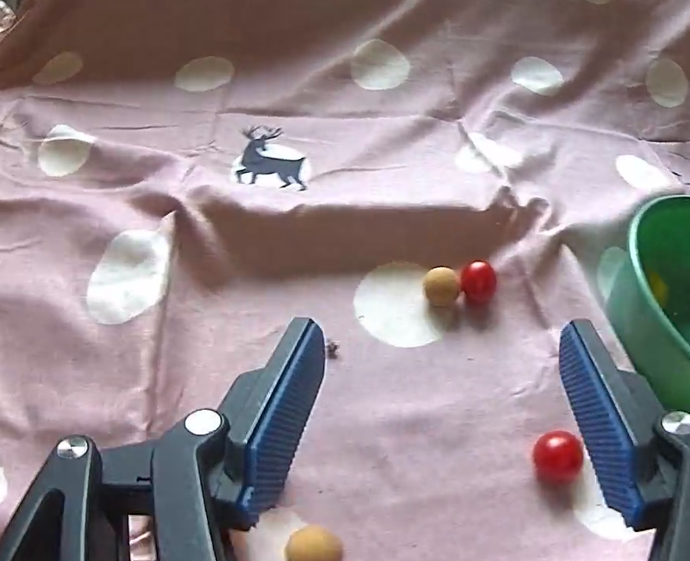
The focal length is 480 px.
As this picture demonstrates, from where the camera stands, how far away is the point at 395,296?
321 millimetres

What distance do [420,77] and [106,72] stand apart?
366 millimetres

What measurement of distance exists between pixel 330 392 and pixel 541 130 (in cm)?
36.8

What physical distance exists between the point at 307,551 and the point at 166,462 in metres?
0.148

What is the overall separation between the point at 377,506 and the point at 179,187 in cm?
23.9

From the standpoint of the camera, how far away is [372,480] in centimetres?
23.8

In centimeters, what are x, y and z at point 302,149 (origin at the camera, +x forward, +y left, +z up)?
(41.3, 4.0, 11.4)

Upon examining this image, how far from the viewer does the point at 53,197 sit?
32.8 centimetres

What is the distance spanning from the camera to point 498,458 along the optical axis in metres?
0.246

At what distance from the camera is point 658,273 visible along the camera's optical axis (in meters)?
0.326

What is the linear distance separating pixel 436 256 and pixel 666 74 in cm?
45.9

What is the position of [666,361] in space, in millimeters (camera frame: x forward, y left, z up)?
(220, -174, -52)

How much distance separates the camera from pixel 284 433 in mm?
93

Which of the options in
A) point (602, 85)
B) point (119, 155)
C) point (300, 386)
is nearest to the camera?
point (300, 386)

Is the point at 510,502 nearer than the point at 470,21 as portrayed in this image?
Yes

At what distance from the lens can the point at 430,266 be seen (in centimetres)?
34.0

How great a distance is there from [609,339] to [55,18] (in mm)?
663

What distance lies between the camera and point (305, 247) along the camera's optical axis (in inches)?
12.85

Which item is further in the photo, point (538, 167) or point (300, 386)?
point (538, 167)

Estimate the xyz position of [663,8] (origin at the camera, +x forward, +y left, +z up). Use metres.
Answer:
(0.483, -0.438, 0.379)

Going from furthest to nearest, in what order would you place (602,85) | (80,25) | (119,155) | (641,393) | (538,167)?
(602,85) → (80,25) → (538,167) → (119,155) → (641,393)

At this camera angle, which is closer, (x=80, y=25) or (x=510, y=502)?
(x=510, y=502)

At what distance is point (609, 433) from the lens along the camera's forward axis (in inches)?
2.97
